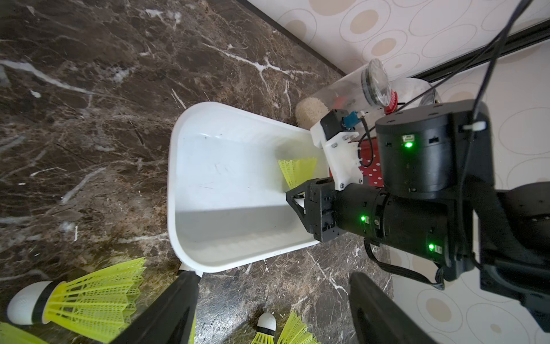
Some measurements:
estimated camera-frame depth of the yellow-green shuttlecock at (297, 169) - 30.7 centimeters
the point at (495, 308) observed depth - 48.7 centimeters
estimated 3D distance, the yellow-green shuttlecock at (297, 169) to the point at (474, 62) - 61.8 centimeters
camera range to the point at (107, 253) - 18.5 centimeters
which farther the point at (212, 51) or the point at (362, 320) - the point at (212, 51)
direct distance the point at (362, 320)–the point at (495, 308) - 71.9 centimeters
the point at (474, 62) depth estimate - 52.1 centimeters
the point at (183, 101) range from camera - 24.8 centimeters
